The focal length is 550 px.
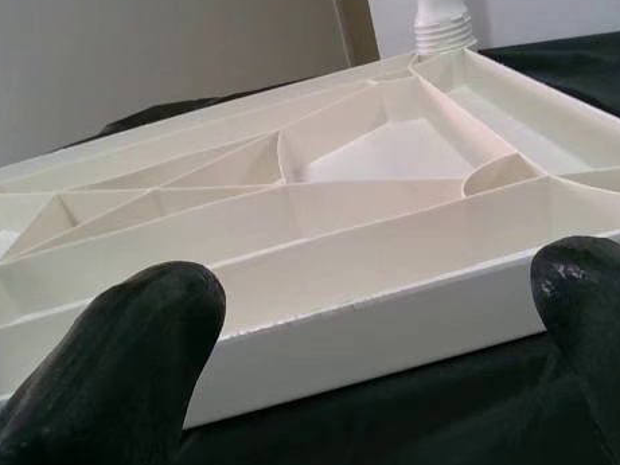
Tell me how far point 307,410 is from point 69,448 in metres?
0.129

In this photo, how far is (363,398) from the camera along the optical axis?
17.9 centimetres

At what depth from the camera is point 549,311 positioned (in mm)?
92

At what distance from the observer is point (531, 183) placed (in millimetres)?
179

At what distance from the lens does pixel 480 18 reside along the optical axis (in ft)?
1.558

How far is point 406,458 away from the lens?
0.158 m

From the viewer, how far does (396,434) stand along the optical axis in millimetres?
165

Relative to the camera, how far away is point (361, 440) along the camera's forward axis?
16.8 cm

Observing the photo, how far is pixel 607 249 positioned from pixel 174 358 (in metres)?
0.070

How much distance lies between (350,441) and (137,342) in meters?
0.115

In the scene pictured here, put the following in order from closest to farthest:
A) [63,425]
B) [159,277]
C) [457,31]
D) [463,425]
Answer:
[63,425] < [159,277] < [463,425] < [457,31]

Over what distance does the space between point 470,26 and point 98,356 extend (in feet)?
1.612

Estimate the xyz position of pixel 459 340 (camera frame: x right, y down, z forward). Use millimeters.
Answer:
(49, 35, 174)

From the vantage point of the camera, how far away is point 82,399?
62 millimetres

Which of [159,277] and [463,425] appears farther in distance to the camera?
[463,425]

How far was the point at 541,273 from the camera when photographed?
0.095 meters

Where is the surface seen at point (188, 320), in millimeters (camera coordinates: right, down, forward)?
(-19, 14, 85)

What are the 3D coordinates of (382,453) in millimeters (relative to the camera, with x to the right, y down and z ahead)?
(22, 66, 162)

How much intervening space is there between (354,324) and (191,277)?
8.7cm

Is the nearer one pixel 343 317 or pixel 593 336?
pixel 593 336

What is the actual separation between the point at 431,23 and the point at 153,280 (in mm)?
474

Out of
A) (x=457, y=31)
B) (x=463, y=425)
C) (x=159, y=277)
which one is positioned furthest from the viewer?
(x=457, y=31)
